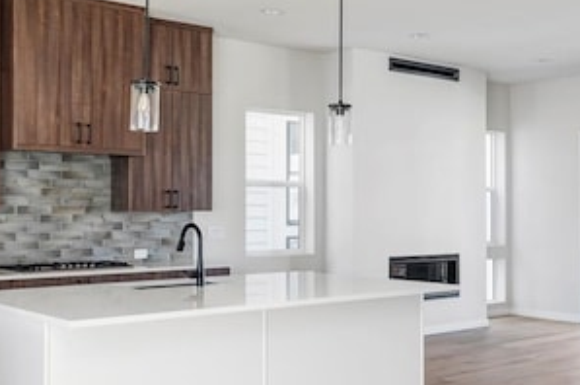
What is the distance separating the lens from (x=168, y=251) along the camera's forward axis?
21.7 ft

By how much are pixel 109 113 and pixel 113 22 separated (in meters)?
0.65

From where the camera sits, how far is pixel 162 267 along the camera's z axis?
20.1 feet

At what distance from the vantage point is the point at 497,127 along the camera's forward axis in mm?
9248

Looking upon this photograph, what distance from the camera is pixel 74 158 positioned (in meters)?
6.18

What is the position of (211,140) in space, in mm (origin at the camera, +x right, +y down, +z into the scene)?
(-630, -415, 6608)

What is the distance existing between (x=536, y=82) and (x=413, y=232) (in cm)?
266

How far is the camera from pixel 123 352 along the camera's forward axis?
3.49 m

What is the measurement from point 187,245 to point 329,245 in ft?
4.46

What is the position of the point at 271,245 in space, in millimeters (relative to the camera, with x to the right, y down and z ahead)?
(-160, 479, 7281)

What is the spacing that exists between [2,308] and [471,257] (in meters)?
5.58

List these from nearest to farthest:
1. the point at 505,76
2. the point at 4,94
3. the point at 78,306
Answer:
the point at 78,306
the point at 4,94
the point at 505,76

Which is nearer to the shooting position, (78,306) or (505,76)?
(78,306)

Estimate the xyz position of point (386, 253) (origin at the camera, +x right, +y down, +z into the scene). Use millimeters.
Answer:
(897, 569, 7497)

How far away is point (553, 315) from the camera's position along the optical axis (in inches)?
347

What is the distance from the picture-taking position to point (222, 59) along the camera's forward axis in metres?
6.93

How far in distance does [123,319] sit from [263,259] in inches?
157

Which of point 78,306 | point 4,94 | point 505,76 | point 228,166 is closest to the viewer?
point 78,306

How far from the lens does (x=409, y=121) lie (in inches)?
304

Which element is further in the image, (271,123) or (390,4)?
(271,123)

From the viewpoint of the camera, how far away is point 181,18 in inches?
246

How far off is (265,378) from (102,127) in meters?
2.61

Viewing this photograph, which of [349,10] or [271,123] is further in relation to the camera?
[271,123]
